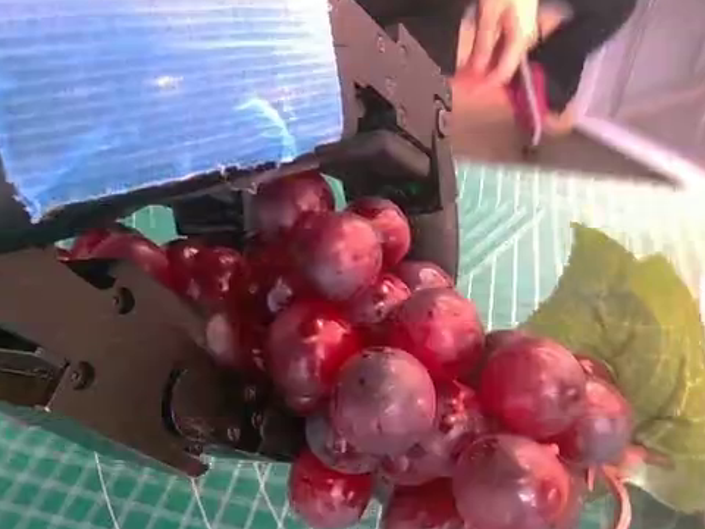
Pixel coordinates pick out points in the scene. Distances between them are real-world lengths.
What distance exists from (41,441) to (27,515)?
0.027 m

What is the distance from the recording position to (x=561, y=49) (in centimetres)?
222.7

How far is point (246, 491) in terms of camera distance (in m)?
0.185

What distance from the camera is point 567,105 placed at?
7.886ft

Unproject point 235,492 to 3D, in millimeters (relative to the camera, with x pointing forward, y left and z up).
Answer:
(185, 38, -74)

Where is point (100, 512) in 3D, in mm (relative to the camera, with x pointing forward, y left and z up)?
(178, 80, -78)

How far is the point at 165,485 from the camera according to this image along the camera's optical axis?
0.186 meters

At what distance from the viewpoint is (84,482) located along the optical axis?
0.186 meters

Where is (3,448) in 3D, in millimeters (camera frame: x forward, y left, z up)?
(195, 121, -64)

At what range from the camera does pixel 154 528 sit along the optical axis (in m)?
0.175

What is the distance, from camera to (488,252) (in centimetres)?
28.8

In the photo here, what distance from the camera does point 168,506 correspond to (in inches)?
7.11

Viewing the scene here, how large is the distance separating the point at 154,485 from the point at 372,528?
72 mm

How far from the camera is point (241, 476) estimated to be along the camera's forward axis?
190 millimetres

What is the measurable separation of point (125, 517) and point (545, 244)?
22.5 cm
